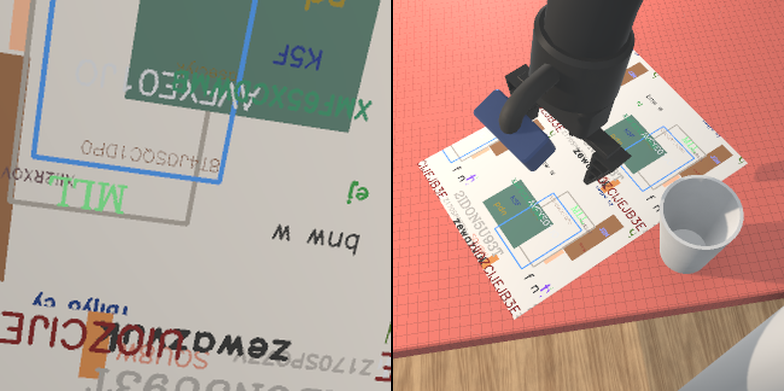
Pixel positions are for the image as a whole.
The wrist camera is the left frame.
estimated depth of the surface at (339, 146): 20.7 cm
the surface at (363, 334) depth value: 22.4 cm
distance camera to the surface at (143, 337): 21.1 cm
the surface at (316, 62) depth estimate: 20.0 cm
lens-to-surface at (316, 299) distance: 21.8 cm
the surface at (107, 371) distance from viewpoint: 21.2 cm
the surface at (51, 350) depth estimate: 20.7 cm
